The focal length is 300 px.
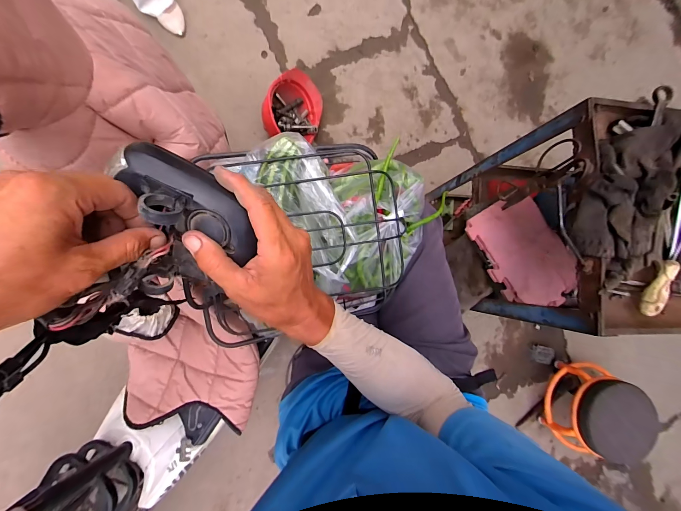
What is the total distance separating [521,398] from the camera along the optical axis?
1184 mm

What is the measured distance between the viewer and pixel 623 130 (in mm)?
518

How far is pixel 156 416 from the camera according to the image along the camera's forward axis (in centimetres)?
72.0

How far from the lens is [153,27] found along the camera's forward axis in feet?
3.663

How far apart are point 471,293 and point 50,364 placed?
127.2 centimetres

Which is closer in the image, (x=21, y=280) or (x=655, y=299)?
(x=21, y=280)

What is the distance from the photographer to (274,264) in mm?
246

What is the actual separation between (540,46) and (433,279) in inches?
56.17

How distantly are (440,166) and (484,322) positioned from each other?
666 millimetres

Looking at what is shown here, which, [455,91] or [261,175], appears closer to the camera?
[261,175]

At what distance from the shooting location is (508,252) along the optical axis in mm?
720

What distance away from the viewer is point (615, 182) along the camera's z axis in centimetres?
45.4

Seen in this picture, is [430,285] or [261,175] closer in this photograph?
[261,175]

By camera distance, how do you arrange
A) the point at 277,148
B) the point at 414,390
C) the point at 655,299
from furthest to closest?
1. the point at 655,299
2. the point at 277,148
3. the point at 414,390

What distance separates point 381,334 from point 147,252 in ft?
0.859

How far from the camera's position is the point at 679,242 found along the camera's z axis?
0.510m

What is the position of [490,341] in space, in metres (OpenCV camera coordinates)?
(0.608, 0.351, 1.201)

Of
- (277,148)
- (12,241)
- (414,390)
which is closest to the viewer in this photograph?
(12,241)

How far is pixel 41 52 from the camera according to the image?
0.926ft

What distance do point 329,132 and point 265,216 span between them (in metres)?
1.079

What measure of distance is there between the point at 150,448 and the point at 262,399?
0.415m

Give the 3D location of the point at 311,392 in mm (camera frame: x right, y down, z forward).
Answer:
(-53, 247, 534)

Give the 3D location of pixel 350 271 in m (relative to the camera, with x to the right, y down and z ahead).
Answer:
(0.016, 0.025, 0.448)
